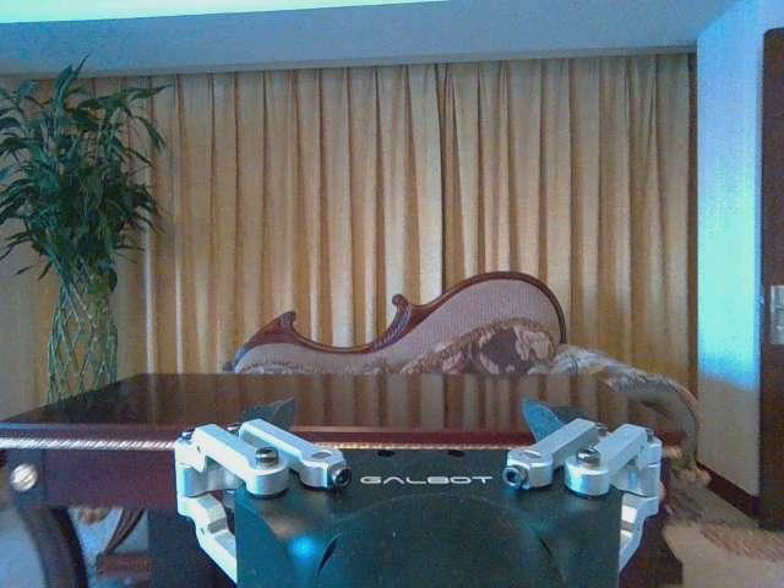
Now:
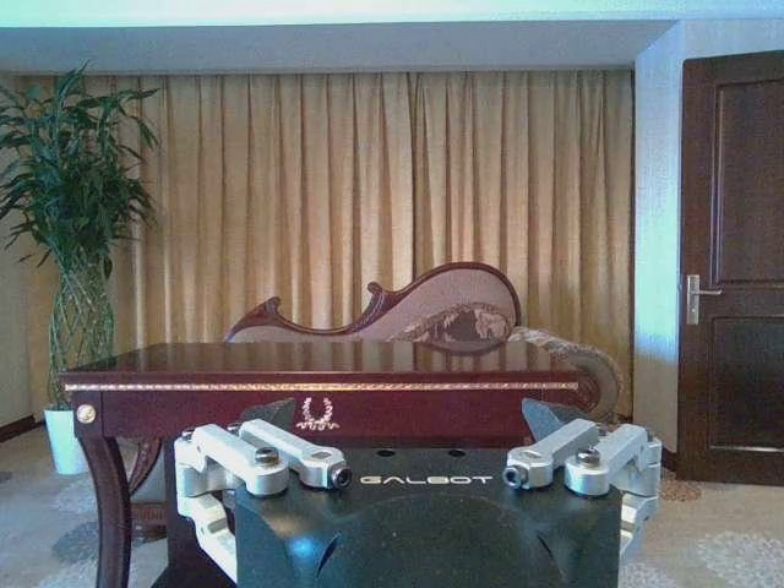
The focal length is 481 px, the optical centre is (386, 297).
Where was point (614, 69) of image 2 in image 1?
[669, 52]
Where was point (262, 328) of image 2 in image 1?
[276, 346]
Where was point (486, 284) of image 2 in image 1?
[526, 297]
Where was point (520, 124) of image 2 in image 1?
[560, 118]
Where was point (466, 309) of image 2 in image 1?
[504, 326]
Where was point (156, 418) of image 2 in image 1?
[111, 484]
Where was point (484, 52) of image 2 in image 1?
[521, 36]
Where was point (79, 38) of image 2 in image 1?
[80, 34]
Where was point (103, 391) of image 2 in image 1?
[43, 449]
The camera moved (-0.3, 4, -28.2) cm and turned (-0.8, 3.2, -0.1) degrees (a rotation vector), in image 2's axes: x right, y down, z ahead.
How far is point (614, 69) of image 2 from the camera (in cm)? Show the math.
Match in image 1: (669, 52)
Lens distortion: small
Corrected for the turn = (669, 52) rotated by (0.8, -3.2, 0.1) degrees = (636, 52)
Parallax in x = 636 - 614 = 22 px
Pixels from centre = 636 - 386 = 250 px
Depth = (focal length × move right - pixels from centre × move ahead) / parallax = (481 × (-0.3) - 250 × (-28.2)) / 22 = (-144.3 - (-7050)) / 22 = 6905.7 / 22 = 313.9 cm
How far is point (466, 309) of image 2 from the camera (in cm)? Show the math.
Match in image 1: (504, 326)
Lens distortion: small
Corrected for the turn = (504, 326) rotated by (0.8, -3.2, 0.1) degrees = (476, 319)
Parallax in x = 476 - 466 = 10 px
Pixels from centre = 476 - 386 = 90 px
Depth = (focal length × move right - pixels from centre × move ahead) / parallax = (481 × (-0.3) - 90 × (-28.2)) / 10 = (-144.3 - (-2538)) / 10 = 2393.7 / 10 = 239.4 cm
